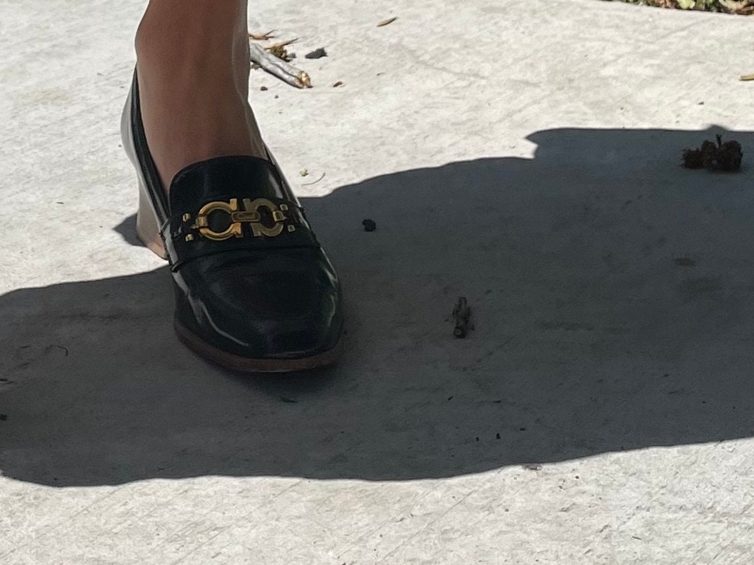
What depth does the camera see the gold horsebit buckle at pixel column 240, row 217 at?

121 cm.

Along the viewing direction, how far away is the surface at column 447, row 87?

150 cm.

What's the z-distance of the surface at column 193, row 352 from the camera?

119 cm.

Looking at this photo, what's the depth of the surface at column 686, row 359?

116 cm.

Compute the depth of the surface at column 691, row 217 in camera coordinates.

130 cm.

